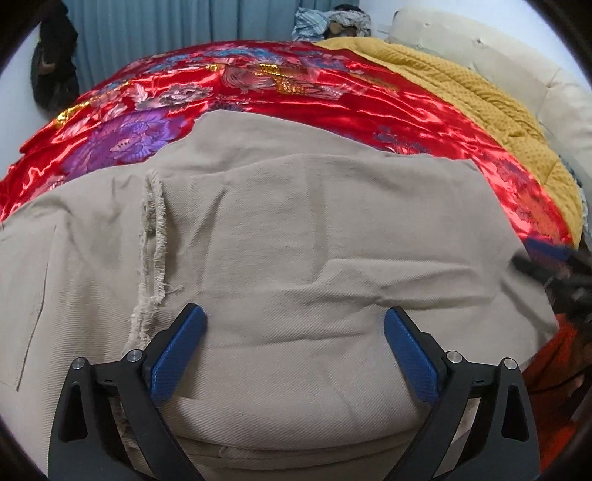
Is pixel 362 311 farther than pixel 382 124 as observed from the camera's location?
No

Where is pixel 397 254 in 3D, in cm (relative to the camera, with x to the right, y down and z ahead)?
(5.9, 0.6, 12.3)

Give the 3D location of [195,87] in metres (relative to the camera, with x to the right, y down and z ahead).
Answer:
(-0.161, -0.254, 0.280)

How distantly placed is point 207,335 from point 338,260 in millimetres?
75

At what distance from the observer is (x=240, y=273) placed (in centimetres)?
10.8

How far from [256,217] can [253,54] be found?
31.05 inches

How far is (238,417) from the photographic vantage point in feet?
0.222

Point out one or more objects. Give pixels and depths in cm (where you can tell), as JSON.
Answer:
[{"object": "blue curtain", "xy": [147, 33]}, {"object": "red satin bedspread", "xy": [258, 96], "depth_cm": 27.2}, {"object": "frayed hem", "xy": [153, 236], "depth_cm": 10.9}, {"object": "mustard-yellow blanket", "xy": [462, 92], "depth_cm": 52.9}]

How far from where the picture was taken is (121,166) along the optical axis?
0.152 meters

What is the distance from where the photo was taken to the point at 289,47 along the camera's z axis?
2.449 ft

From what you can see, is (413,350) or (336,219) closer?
(413,350)

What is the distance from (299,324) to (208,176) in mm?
99

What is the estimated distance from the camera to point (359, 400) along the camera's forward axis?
7.7 centimetres

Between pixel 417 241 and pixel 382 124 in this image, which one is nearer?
pixel 417 241

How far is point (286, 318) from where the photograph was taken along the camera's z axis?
0.098m

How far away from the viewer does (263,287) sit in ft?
0.343

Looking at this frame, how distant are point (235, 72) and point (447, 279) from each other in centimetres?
44.8

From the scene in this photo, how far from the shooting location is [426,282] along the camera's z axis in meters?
0.114
